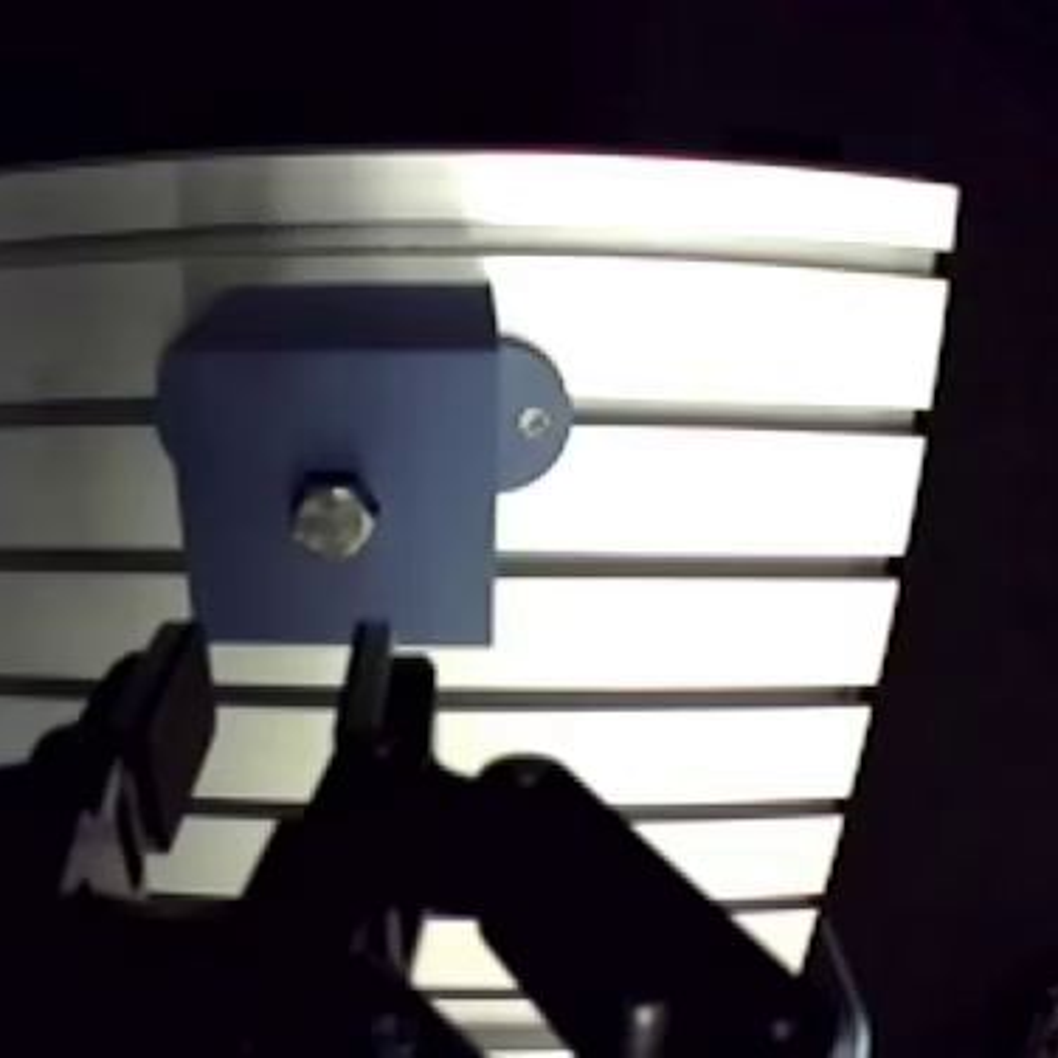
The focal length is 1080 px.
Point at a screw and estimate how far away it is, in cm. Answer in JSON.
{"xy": [336, 519], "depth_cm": 24.0}
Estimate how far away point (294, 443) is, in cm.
23.8
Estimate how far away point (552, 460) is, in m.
0.302
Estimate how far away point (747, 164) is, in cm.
27.6
